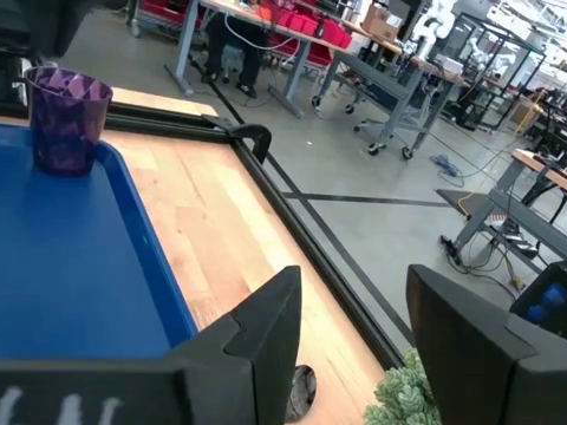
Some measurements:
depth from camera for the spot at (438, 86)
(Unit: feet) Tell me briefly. Somewhere near 12.4 feet.
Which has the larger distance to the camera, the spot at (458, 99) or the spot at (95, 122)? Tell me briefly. The spot at (458, 99), it's more distant.
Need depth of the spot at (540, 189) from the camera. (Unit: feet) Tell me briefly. It's roughly 8.4 feet from the lens.
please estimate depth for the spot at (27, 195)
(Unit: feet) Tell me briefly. It's roughly 1.5 feet from the lens.
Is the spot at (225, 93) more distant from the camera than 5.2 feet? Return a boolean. true
